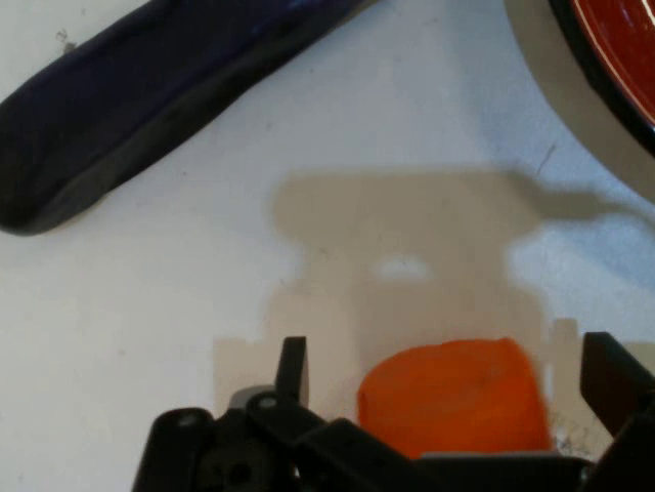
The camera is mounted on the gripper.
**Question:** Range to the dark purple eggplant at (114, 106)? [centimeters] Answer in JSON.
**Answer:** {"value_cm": 20.7}

